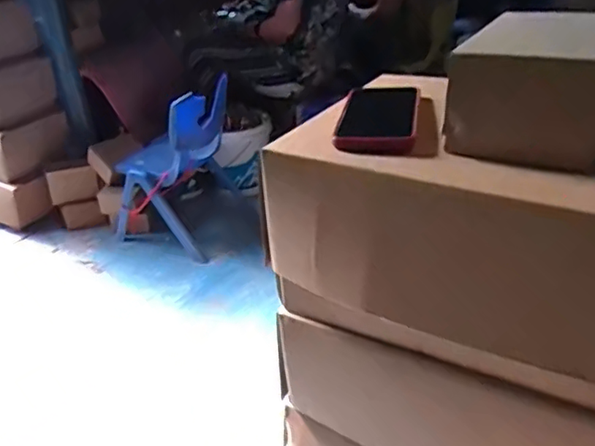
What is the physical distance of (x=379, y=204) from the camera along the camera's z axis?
1.694 feet

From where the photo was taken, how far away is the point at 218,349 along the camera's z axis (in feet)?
4.96

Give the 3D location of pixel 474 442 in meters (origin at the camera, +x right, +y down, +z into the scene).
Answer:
(0.186, 0.235, 0.602)

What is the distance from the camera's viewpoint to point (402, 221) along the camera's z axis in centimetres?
51.3

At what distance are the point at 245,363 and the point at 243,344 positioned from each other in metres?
0.06

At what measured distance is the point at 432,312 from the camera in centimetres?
54.7

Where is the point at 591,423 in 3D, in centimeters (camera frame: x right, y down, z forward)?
(25.7, 17.9, 51.3)

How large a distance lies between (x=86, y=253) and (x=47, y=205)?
26.4 centimetres

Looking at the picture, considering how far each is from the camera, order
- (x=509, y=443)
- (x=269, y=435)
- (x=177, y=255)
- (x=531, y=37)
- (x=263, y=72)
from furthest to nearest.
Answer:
(x=263, y=72) → (x=177, y=255) → (x=269, y=435) → (x=509, y=443) → (x=531, y=37)

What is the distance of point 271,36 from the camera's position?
1835 mm

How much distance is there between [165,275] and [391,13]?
1.33 m

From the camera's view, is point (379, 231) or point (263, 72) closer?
point (379, 231)

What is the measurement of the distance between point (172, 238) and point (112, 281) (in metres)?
0.22

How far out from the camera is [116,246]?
1.67m

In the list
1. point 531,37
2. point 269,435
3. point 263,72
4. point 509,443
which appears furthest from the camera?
point 263,72

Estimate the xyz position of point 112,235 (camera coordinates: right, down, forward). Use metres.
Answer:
(-0.569, 0.039, 1.687)

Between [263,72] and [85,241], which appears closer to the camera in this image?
[85,241]

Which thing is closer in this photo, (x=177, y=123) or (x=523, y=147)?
(x=523, y=147)

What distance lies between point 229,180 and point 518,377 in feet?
4.75

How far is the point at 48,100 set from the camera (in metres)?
1.73

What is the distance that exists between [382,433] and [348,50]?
6.013ft

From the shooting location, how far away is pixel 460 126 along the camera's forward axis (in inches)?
20.51

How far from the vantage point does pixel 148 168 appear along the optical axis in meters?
1.61
